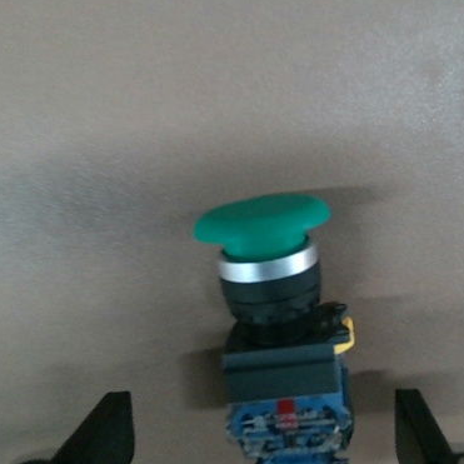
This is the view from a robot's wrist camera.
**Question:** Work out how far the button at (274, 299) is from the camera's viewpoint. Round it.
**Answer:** 13 centimetres

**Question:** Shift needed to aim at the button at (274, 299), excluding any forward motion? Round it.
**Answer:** Right 0 centimetres / up 4 centimetres

